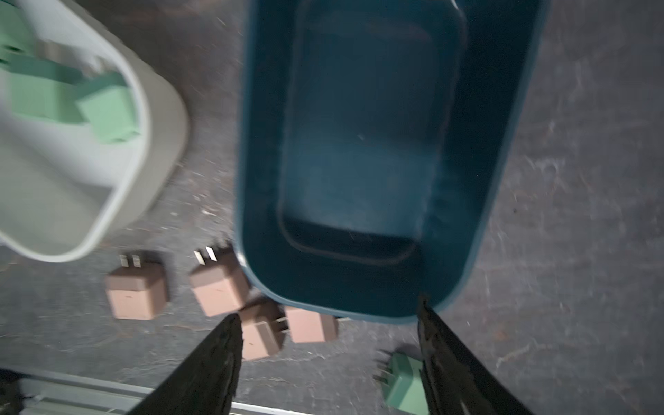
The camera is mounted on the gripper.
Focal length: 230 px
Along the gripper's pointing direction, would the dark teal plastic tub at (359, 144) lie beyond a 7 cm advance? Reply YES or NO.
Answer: YES
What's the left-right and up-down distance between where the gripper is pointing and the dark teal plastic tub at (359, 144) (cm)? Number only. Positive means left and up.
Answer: (-2.7, +3.8)
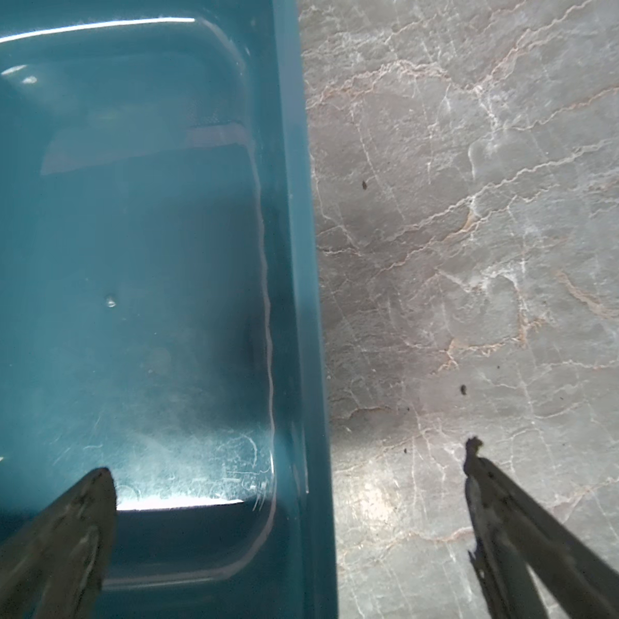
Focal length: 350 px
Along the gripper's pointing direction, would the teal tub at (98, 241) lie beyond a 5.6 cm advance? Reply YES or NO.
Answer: YES
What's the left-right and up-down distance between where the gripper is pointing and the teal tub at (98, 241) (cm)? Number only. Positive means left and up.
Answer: (+8.2, +4.3)
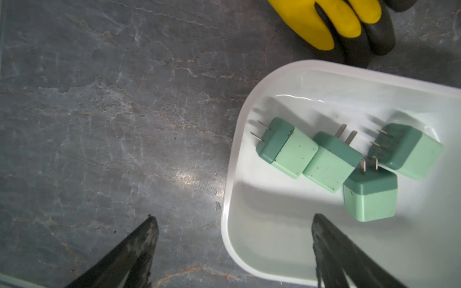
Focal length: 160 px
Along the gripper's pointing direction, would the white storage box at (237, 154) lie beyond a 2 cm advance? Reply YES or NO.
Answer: YES
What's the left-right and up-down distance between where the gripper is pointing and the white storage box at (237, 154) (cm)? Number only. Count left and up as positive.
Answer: (-0.4, +3.0)
